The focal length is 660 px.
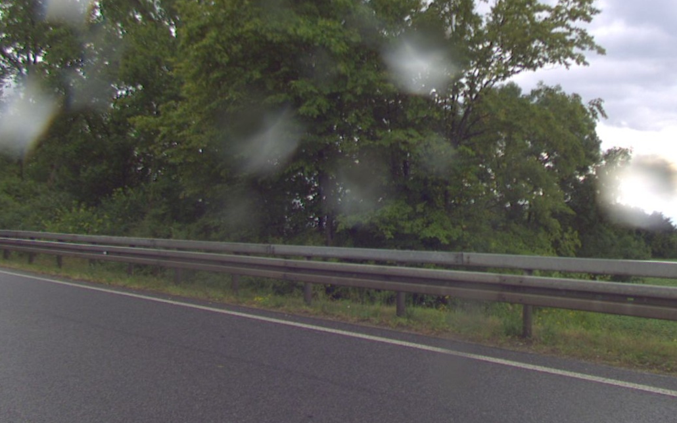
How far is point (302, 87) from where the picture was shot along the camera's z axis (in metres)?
12.9

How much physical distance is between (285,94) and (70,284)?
5659 millimetres

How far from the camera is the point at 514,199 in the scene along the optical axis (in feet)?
47.5

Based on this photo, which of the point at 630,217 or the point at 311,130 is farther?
the point at 630,217

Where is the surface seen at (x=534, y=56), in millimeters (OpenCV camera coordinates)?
(3871, -2979, 12555)

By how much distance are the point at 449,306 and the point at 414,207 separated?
2.34 meters

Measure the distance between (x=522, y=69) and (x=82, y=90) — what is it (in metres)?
14.7

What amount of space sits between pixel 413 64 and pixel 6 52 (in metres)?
49.3

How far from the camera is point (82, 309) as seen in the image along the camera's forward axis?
1028cm

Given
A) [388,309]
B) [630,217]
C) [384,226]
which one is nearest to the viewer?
[384,226]

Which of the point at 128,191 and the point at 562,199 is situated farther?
the point at 128,191

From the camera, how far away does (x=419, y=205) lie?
1292 centimetres

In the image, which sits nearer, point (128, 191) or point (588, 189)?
point (128, 191)

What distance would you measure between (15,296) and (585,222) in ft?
78.9

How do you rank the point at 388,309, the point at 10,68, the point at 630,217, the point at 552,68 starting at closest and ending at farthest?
the point at 388,309
the point at 552,68
the point at 630,217
the point at 10,68

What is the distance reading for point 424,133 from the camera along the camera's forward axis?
13.3m

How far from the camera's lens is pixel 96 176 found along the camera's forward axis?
892 inches

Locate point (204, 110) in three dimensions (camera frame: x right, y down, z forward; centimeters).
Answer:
(-308, -232, 1575)

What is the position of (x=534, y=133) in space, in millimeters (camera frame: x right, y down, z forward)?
(3864, -1500, 12506)

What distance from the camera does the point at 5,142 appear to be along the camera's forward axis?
2067 inches

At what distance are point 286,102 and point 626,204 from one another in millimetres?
22799

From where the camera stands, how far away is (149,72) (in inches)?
782

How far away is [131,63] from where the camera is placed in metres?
23.2
